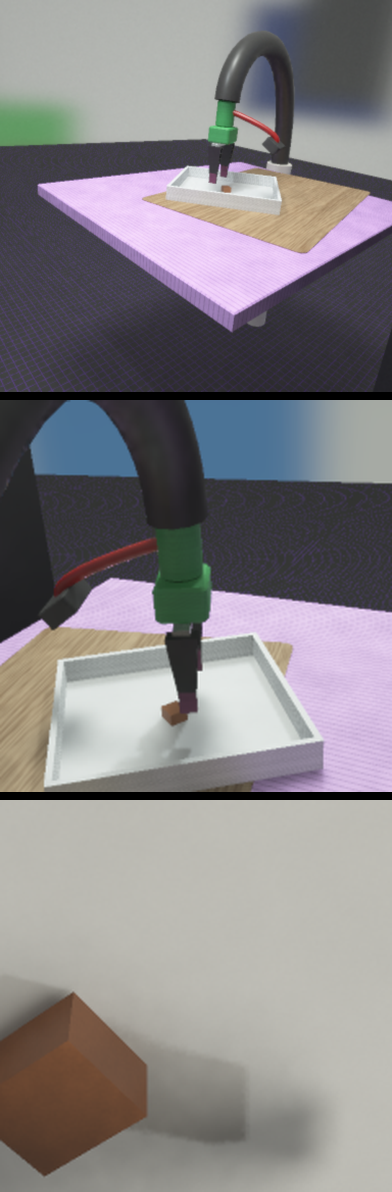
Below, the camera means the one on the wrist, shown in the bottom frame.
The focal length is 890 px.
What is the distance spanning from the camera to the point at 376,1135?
0.176 meters

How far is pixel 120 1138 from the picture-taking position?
17.3 centimetres

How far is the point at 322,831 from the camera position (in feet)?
0.455

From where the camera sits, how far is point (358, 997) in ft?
0.514

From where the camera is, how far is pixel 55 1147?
0.508 feet

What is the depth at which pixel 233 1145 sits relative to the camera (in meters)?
0.176

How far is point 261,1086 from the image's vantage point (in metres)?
0.167
